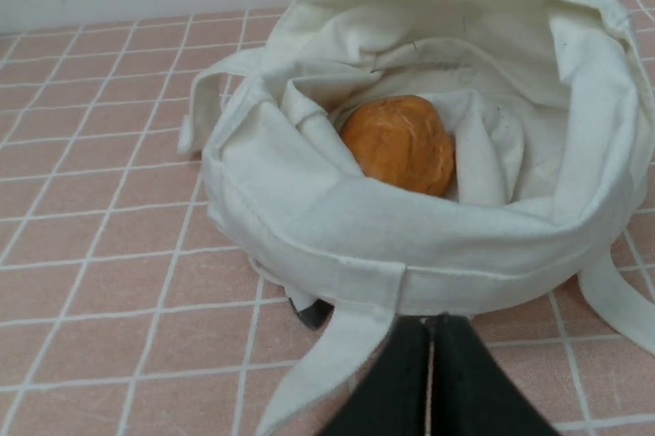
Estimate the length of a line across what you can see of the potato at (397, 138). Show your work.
True span ~ 5.9 cm
Edges: (345, 122), (455, 156)
Apparent span = sqrt((455 - 345)**2 + (156 - 122)**2) = 115 px
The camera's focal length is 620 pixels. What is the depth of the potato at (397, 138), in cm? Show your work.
Distance = focal length * true span / apparent span = 620 * 5.9 / 115 = 31.8 cm
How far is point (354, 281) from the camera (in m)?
0.22
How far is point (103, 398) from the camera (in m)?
0.27
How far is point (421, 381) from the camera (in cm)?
9.1
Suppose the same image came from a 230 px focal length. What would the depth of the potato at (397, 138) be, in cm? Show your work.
Distance = focal length * true span / apparent span = 230 * 5.9 / 115 = 11.8 cm
